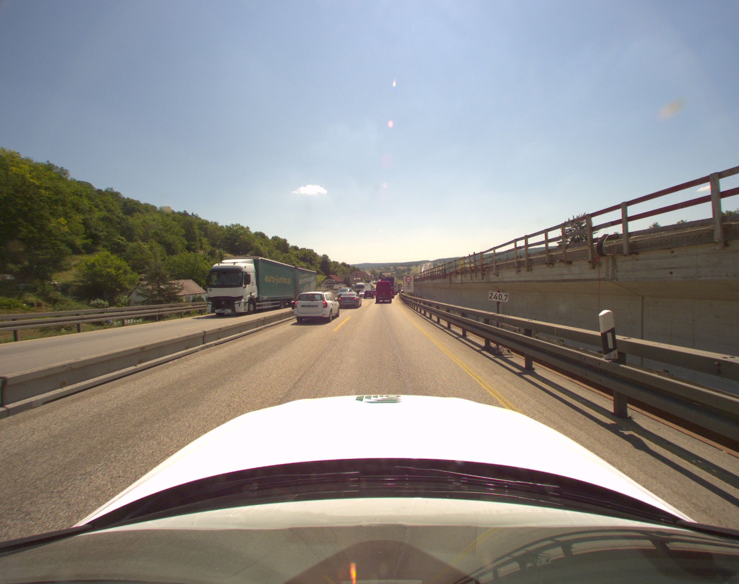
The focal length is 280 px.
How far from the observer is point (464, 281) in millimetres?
24213

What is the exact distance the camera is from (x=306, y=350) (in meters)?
7.37

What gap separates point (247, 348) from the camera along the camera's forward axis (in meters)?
7.68

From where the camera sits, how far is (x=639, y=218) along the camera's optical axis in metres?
7.90

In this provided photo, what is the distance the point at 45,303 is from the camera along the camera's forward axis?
44877 millimetres

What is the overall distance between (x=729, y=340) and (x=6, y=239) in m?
76.3

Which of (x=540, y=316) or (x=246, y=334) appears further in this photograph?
(x=540, y=316)

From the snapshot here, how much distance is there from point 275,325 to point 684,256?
13.6 meters

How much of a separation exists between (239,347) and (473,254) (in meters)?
18.0

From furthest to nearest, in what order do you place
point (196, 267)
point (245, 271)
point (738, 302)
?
point (196, 267)
point (245, 271)
point (738, 302)

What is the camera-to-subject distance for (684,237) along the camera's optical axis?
6930 mm

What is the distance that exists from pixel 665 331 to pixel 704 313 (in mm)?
1169

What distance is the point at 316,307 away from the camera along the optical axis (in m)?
12.5

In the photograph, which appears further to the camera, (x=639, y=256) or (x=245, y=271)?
(x=245, y=271)

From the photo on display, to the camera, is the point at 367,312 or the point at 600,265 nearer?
the point at 600,265

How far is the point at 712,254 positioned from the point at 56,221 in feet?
295

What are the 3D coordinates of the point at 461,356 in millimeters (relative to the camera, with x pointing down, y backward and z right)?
(1500, -6378, 1998)

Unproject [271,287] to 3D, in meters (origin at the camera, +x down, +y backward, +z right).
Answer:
(-0.21, -22.20, -8.26)

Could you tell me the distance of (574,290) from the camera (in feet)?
39.0

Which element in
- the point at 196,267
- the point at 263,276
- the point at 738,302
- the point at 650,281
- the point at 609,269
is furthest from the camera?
the point at 196,267

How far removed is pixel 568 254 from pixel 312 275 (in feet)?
90.9

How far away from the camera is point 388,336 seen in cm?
932

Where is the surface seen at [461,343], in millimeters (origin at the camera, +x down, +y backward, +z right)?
(1521, -8077, 2528)
